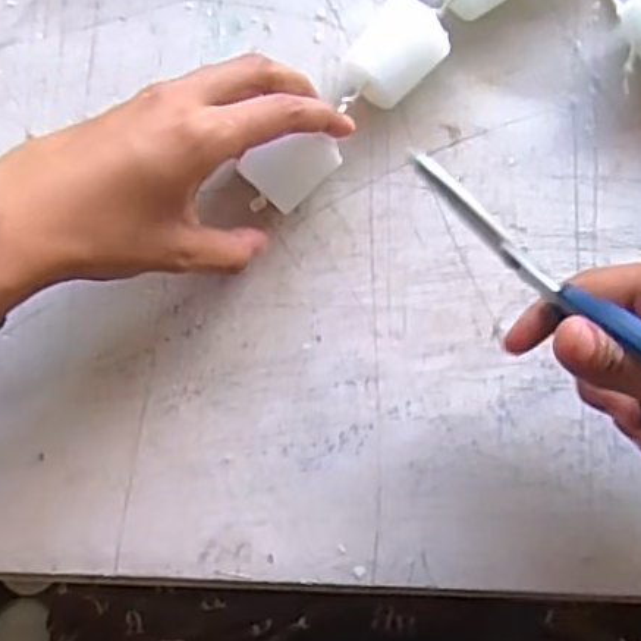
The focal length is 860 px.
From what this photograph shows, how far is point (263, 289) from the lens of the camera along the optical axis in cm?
41.9

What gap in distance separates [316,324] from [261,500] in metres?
0.088

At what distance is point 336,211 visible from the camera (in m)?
0.425

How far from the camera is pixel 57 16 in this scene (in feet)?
1.416

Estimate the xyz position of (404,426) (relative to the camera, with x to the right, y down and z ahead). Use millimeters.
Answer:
(40, 51, 413)

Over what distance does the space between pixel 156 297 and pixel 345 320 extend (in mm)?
93

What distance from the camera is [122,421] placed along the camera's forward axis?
1.349 ft

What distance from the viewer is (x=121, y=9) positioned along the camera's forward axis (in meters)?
0.434

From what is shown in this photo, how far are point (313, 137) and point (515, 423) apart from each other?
16.7 centimetres

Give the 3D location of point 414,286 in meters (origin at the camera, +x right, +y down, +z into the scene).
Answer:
(0.046, -0.017, 0.422)

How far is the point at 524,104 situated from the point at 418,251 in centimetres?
9.5

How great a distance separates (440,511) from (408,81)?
206mm

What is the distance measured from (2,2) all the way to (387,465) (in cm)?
30.0

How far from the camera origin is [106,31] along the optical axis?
1.418ft

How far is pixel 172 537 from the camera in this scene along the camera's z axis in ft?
1.325

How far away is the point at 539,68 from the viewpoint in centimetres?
43.8

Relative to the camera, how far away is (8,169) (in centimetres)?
33.2

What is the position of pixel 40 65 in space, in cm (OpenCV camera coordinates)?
(-14.1, -12.8, 42.8)
